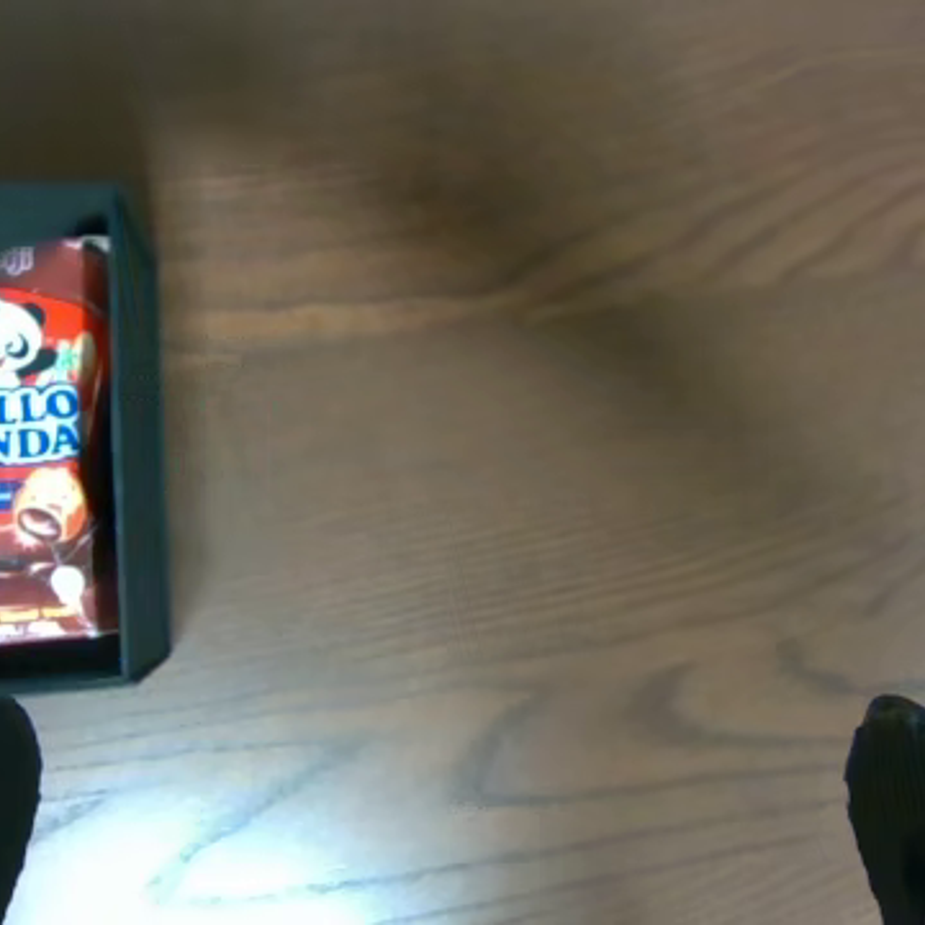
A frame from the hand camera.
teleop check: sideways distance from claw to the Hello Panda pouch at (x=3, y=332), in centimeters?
left by 16.0cm
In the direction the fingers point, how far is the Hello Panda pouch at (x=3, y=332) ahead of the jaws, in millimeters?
~222mm
